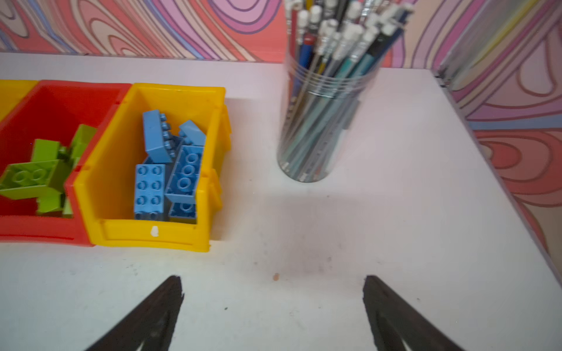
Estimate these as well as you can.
**Question:** What lateral offset separates the lego at (182, 182) from the gripper's fingertips in cm?
**Answer:** Left 9.8 cm

**Question:** How far ahead of the fingertips, in the direction they point, is the lego at (182, 182) in cm?
**Answer:** 13.7 cm

